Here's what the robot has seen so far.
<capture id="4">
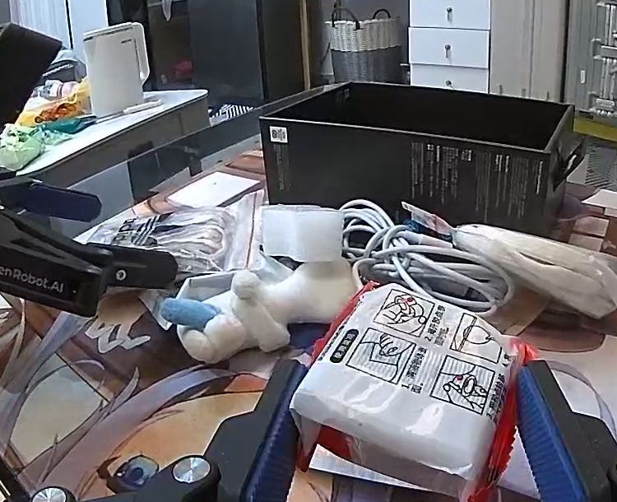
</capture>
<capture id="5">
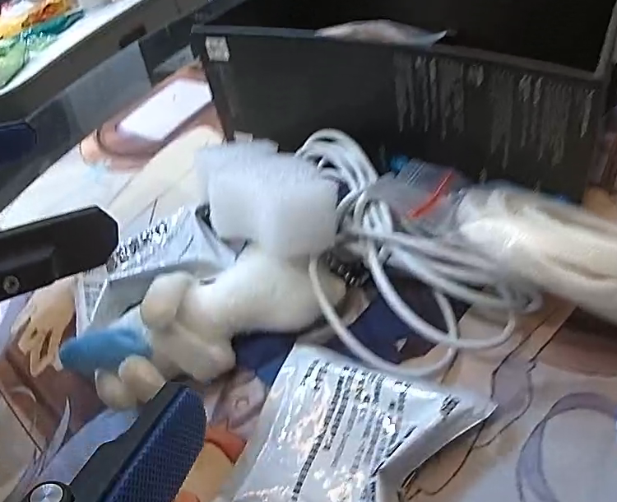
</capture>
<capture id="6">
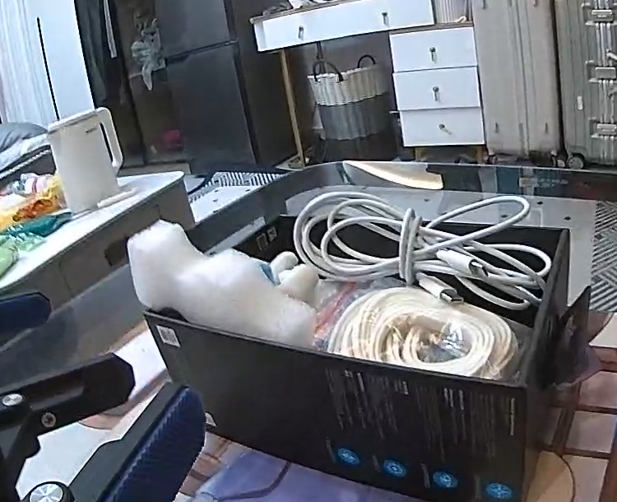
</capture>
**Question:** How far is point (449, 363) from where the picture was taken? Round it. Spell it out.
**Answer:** Nineteen centimetres

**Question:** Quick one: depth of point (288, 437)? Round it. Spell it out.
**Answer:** Twenty-one centimetres

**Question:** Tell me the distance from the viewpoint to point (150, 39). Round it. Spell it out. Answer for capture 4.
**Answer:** Two hundred seventy-eight centimetres

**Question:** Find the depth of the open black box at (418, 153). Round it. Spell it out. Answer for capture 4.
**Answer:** Twenty-six centimetres

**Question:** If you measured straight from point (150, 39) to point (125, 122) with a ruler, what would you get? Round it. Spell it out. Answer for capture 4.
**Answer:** Two hundred three centimetres

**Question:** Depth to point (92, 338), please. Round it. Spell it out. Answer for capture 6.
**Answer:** Thirty-eight centimetres

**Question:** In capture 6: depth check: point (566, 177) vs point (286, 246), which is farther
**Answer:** Point (566, 177)

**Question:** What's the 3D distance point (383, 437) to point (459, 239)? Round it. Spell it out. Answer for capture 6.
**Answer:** Ten centimetres

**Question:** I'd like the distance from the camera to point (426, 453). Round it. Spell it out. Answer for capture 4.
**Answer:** Nine centimetres

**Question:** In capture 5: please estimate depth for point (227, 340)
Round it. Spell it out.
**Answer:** Seventeen centimetres

